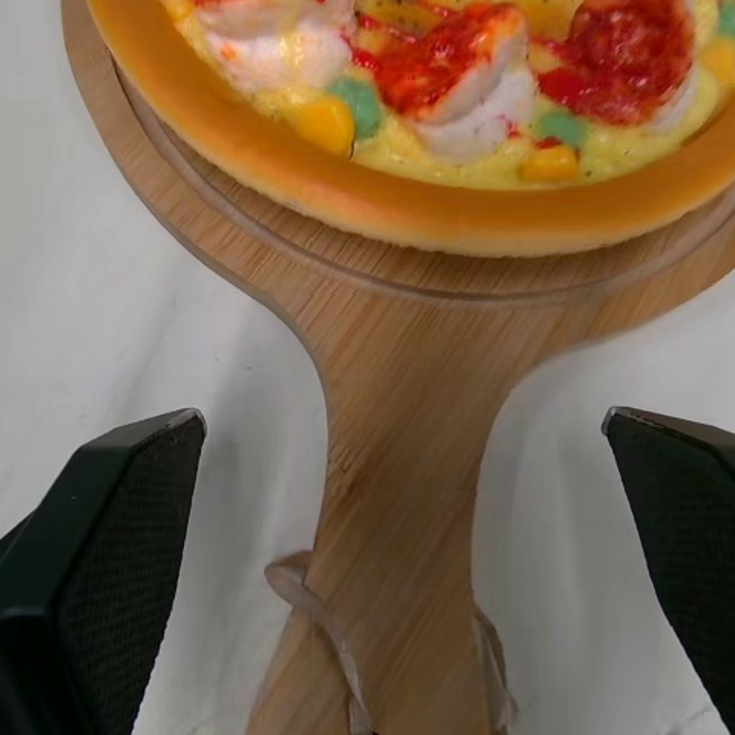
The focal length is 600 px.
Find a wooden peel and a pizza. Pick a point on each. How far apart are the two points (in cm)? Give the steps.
Wooden peel: pixel (419, 338), depth ~ 12.3 cm
Pizza: pixel (522, 92), depth ~ 11.6 cm
Difference in the image plane ~ 5.2 cm
Depth difference = 12.3 - 11.6 = 0.7 cm
Straight-line distance = sqrt(difference in the image plane**2 + depth difference**2) = sqrt(5.2**2 + 0.7**2) = 5.2 cm
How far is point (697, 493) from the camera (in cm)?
7.7
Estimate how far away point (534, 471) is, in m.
0.126
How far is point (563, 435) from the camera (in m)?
0.129
